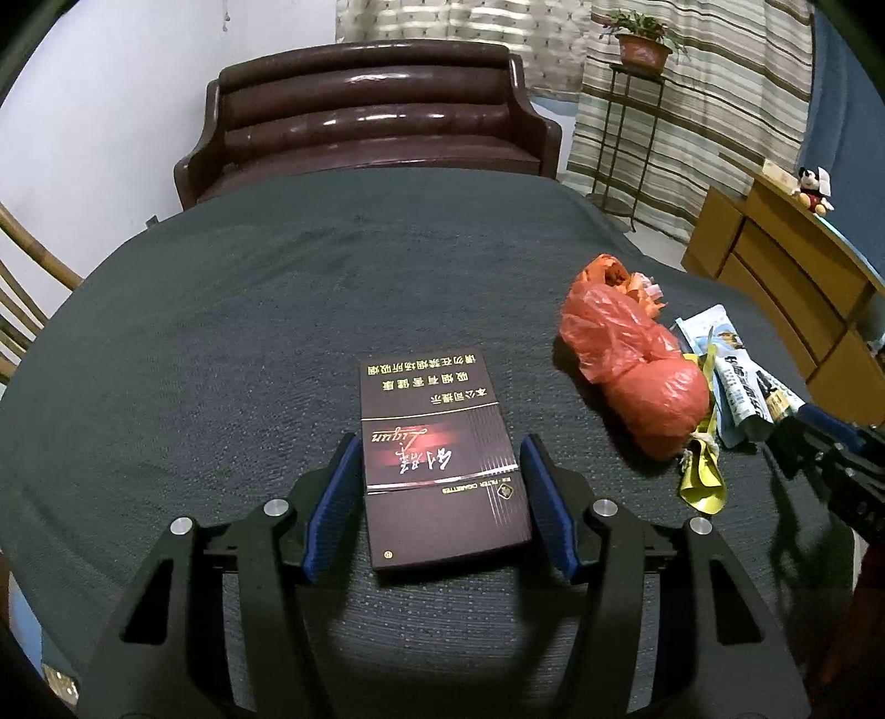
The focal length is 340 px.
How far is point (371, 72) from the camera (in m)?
1.38
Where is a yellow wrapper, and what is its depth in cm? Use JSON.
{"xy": [702, 488], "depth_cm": 11.9}
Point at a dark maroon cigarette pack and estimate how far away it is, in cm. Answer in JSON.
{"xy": [443, 480], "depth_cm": 11.0}
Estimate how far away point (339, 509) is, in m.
0.09
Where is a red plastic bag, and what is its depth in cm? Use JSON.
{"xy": [659, 392], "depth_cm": 12.3}
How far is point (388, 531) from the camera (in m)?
0.10
